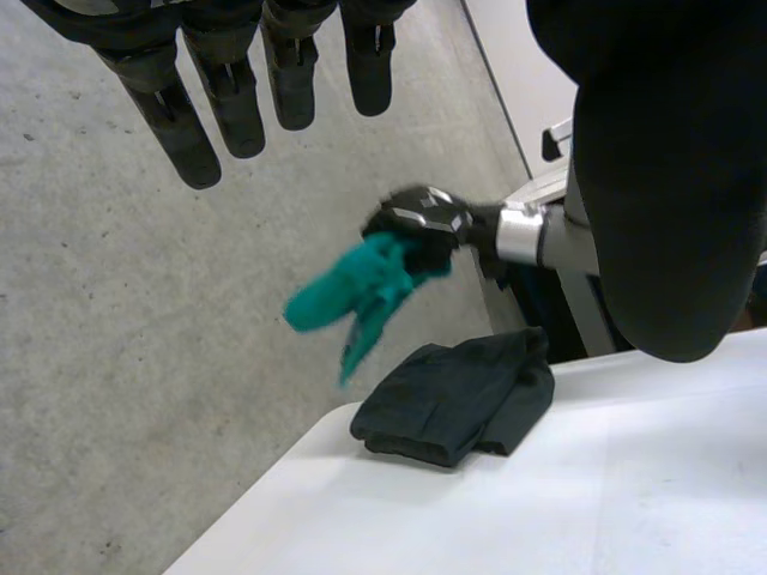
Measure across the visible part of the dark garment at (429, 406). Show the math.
Actual span ≈ 26.5 cm
Endpoints: (354, 419), (552, 387)
Span in pixels = √((552 - 354)² + (419 - 387)²) = 201 px
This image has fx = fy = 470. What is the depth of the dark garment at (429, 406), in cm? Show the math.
Distance from the camera = focal length × actual span / span in pixels = 470 × 26.5 / 201 = 62.0 cm
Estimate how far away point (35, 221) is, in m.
0.606
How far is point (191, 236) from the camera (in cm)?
78.6
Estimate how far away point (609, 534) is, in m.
0.370
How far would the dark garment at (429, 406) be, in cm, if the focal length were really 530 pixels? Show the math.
Distance from the camera = focal length × actual span / span in pixels = 530 × 26.5 / 201 = 69.9 cm
